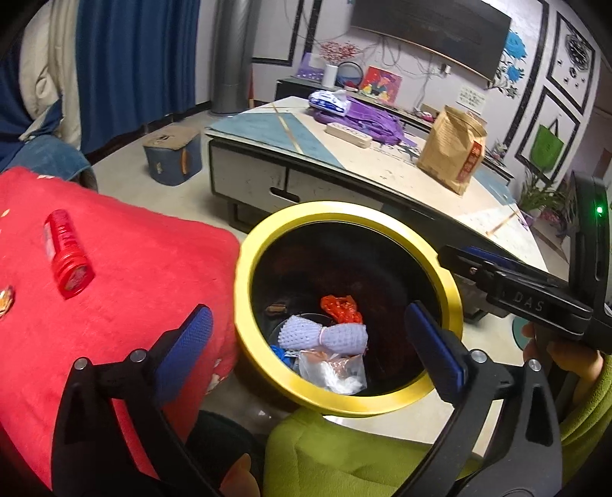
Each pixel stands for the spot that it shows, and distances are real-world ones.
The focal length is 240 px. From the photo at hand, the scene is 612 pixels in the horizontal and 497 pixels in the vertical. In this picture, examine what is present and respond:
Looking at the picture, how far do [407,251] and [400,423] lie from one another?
20.84 inches

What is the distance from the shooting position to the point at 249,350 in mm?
171

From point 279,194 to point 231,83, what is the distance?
1.731 meters

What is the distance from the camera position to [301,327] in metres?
0.383

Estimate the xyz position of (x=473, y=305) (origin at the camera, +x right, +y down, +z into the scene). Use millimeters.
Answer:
(621, 231, 689)

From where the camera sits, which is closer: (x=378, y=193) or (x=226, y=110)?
(x=378, y=193)

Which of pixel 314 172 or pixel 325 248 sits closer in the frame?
pixel 325 248

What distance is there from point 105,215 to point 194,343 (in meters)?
0.167

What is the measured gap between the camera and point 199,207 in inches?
40.20

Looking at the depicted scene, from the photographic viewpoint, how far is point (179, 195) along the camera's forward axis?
1055mm

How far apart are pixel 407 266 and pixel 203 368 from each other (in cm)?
29.2

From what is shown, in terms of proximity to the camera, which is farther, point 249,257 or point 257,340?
point 249,257

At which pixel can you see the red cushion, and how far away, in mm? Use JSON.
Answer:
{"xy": [134, 291], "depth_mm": 120}

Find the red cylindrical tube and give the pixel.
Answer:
[67, 254]

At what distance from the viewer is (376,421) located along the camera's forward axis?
479mm

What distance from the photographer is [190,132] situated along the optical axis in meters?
1.074

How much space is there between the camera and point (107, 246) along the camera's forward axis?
0.446 ft

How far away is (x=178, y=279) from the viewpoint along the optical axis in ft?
0.457

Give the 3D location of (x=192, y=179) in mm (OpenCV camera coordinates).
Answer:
(-628, -352, 1160)
